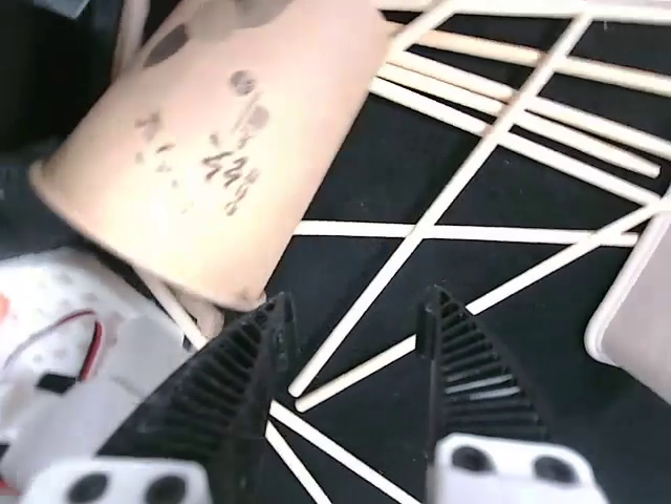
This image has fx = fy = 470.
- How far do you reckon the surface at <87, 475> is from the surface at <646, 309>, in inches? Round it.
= 9
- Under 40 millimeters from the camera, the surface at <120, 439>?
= No
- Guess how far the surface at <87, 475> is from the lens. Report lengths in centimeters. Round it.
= 7
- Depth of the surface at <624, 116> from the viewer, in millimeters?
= 211
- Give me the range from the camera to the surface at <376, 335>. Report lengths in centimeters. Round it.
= 22
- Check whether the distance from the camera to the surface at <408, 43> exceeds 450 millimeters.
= No
